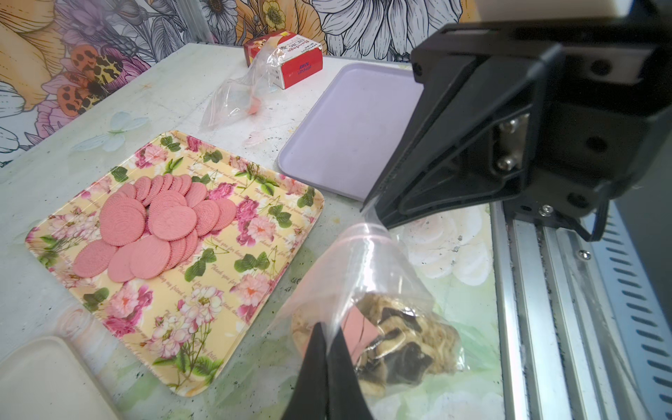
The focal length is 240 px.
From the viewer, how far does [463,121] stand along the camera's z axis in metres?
0.09

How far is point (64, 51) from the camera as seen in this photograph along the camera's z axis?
0.44 meters

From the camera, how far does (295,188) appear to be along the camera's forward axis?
301mm

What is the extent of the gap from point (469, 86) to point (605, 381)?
0.25 meters

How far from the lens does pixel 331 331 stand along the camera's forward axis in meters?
0.08

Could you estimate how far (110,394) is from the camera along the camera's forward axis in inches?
7.67

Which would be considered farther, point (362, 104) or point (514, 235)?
point (362, 104)

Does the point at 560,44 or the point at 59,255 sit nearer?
the point at 560,44

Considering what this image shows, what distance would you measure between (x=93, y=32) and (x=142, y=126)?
0.830ft

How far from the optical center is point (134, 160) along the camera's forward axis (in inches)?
13.65

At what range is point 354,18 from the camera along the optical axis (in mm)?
540

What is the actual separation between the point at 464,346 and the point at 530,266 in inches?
4.27

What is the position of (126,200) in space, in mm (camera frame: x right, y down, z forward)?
(-245, -3, 285)

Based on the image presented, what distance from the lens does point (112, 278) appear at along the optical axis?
0.812 feet

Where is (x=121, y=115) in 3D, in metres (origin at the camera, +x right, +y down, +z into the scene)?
(-0.387, -0.152, 0.439)

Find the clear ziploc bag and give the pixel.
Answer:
(368, 291)

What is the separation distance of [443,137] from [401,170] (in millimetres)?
21

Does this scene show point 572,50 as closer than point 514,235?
Yes
